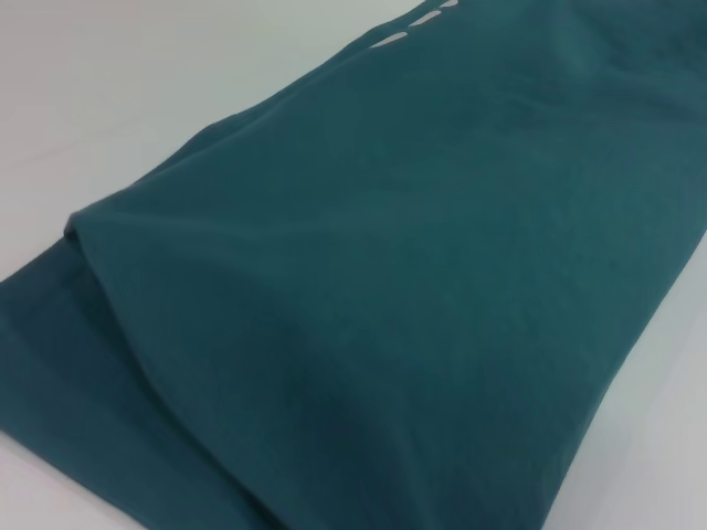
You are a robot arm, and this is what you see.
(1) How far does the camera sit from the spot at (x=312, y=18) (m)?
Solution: 0.491 metres
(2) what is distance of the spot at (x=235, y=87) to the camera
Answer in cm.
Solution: 41.2 centimetres
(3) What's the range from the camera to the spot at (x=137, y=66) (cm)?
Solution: 42.6 centimetres
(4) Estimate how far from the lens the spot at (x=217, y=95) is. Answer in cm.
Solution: 40.4 centimetres
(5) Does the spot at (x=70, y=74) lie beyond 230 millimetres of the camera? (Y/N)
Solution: Y
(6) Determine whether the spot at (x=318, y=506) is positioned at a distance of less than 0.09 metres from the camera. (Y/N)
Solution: N
